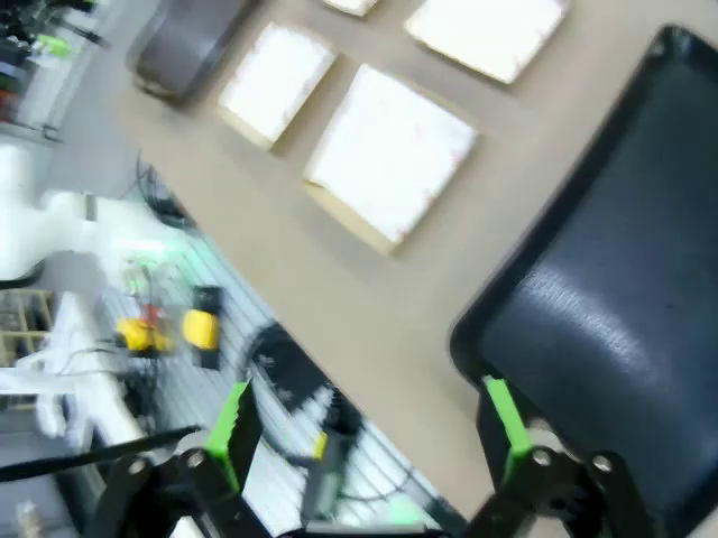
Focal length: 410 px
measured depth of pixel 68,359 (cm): 83
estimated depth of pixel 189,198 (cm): 53
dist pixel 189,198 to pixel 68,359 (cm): 66
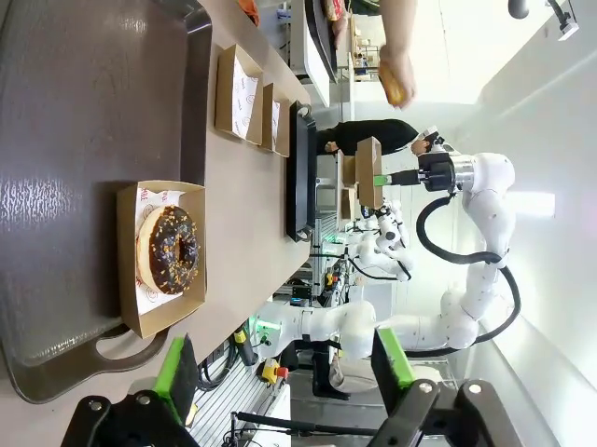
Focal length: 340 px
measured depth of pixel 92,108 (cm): 25
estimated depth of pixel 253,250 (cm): 68
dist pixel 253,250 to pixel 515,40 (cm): 391
